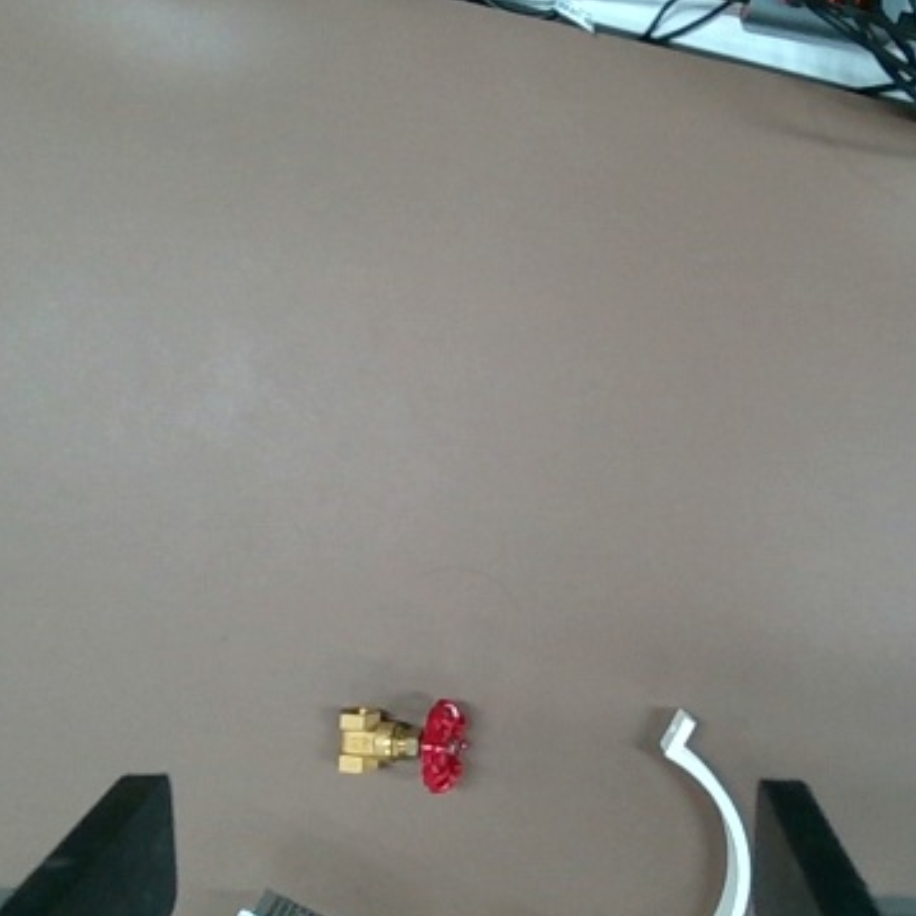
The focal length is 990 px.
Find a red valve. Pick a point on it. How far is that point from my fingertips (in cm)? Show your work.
Where the fingertips would meet: at (464, 833), depth ≈ 16.4 cm
Red valve: at (447, 723), depth ≈ 56.1 cm
Ahead = object depth − fingertip depth = 56.1 − 16.4 = 39.7 cm
Right of the fingertips ≈ -3.4 cm
Down from the fingertips ≈ 8.7 cm
Total distance = √(ahead² + right² + down²) = √(39.7² + (-3.4)² + 8.7²) = 40.8 cm
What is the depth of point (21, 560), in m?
0.594
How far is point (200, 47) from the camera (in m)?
0.618
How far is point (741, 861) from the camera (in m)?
0.571
